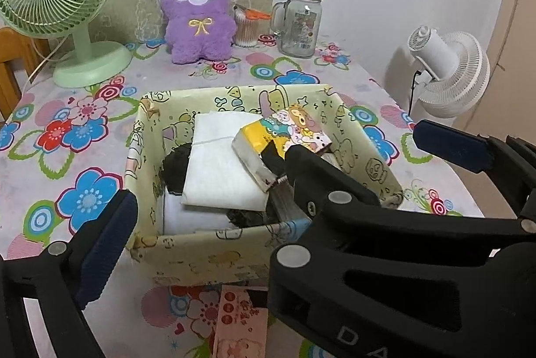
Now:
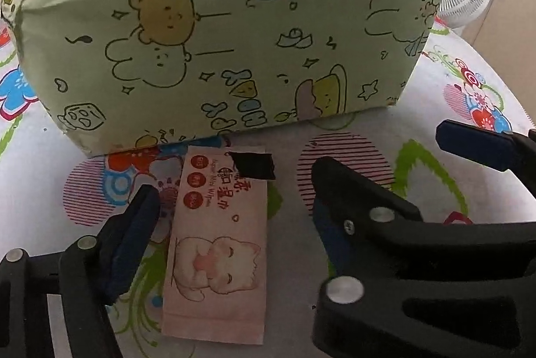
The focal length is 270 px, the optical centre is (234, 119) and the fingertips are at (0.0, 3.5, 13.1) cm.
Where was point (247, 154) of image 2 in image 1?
[257, 291]
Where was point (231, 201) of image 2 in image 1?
[248, 321]
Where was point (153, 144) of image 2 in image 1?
[200, 283]
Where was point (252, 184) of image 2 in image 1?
[260, 311]
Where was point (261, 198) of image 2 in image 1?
[264, 319]
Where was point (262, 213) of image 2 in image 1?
[264, 327]
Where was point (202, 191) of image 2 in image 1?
[232, 314]
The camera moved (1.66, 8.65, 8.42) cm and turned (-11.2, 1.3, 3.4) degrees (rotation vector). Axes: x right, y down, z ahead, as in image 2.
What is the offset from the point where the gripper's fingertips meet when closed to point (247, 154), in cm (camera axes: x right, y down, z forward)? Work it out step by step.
Same point in image 1: (257, 291)
Lens distortion: too large to triangulate
Depth by eye ≈ 13.6 cm
Right of the camera = (x − centre x) × depth / focal length = (247 − 234) × 13.6 / 270 = 0.7 cm
Down from the camera = (y − centre y) × depth / focal length = (154 − 119) × 13.6 / 270 = 1.8 cm
From the fingertips = (right, down, depth) − fingertips = (0.7, 1.8, 13.6) − (0.0, 3.5, 13.1) = (0.7, -1.7, 0.5) cm
If I closed now, would that point be between the fingertips? maybe
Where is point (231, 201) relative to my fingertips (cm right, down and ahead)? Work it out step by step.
Same point in image 1: (248, 321)
Lens distortion: too large to triangulate
Depth by eye ≈ 11.3 cm
Right of the camera ≈ -0.1 cm
Down from the camera ≈ 3.6 cm
From the fingertips = (right, down, depth) − fingertips = (-0.1, 3.6, 11.3) − (0.0, 3.5, 13.1) = (-0.1, 0.1, -1.8) cm
If I closed now, would that point be between the fingertips? yes
